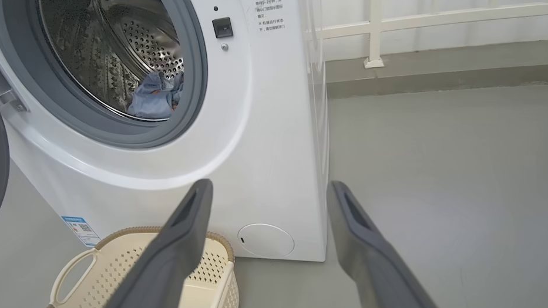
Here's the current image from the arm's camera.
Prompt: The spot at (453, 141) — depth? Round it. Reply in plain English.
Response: 77 cm, roughly.

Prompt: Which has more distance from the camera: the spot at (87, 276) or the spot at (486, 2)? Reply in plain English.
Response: The more distant is the spot at (486, 2).

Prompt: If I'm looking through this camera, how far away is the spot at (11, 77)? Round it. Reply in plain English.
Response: Somewhere near 41 cm.

